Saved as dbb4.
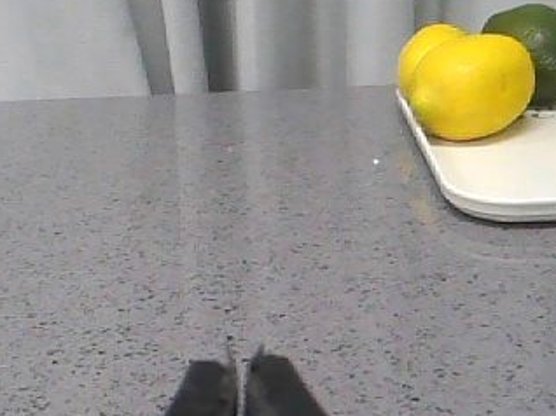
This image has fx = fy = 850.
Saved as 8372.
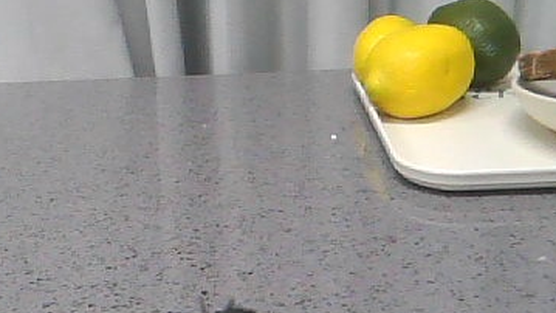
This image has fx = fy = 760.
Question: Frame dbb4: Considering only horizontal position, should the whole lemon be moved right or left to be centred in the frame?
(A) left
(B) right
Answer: A

